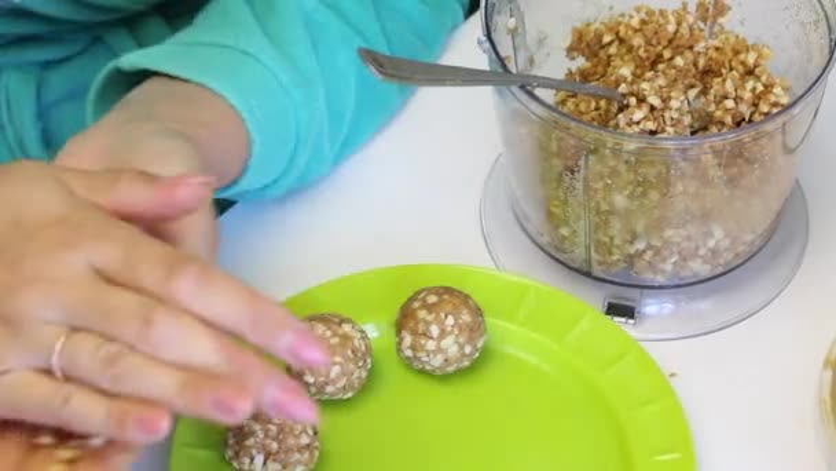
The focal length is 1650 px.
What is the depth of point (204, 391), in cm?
49.7
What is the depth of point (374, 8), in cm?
73.8
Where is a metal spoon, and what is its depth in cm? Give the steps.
Pixel: (470, 76)
Edges: (363, 62), (622, 98)
Span in the image = √((622 - 363)² + (98 - 62)²) = 261 px
Actual span ≈ 9.9 cm
Distance from the camera = focal length · actual span / span in the image = 1650 · 9.9 / 261 = 62.6 cm
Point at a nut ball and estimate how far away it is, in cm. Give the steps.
Pixel: (440, 331)
Edges: (398, 339), (484, 321)
Span in the image = √((484 - 398)² + (339 - 321)²) = 88 px
Actual span ≈ 3.4 cm
Distance from the camera = focal length · actual span / span in the image = 1650 · 3.4 / 88 = 63.8 cm
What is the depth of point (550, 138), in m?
0.635
